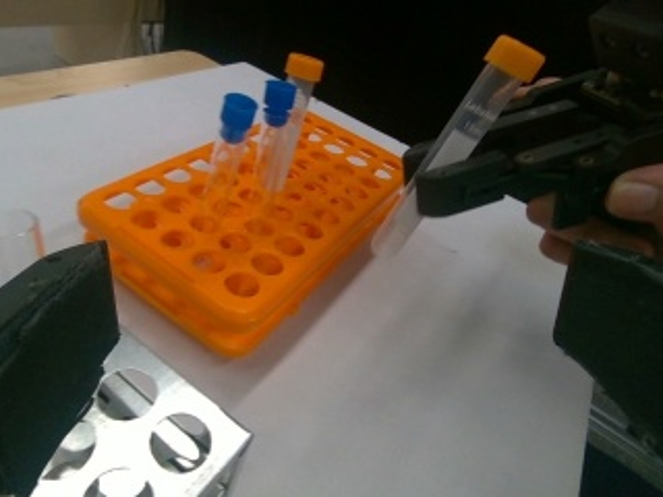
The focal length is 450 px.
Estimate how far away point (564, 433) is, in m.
0.265
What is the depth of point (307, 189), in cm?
31.9
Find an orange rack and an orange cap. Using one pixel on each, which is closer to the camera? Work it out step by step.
Orange rack: at (224, 270), depth ≈ 23.3 cm
Orange cap: at (512, 56), depth ≈ 17.8 cm
Depths: 17.8 < 23.3
Closer: orange cap
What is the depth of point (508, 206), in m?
0.472
